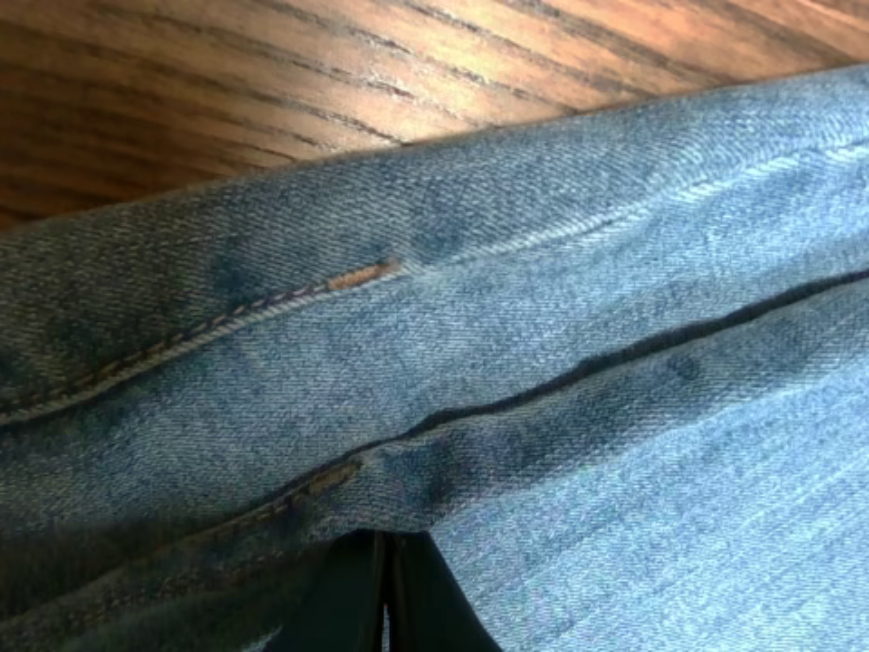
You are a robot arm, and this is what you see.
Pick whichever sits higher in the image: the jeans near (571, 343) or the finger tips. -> The jeans near (571, 343)
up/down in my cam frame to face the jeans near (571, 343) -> Up
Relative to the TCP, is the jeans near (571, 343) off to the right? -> Yes
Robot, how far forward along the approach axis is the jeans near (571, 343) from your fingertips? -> Approx. 13 millimeters
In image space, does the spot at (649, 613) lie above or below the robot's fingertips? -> Below
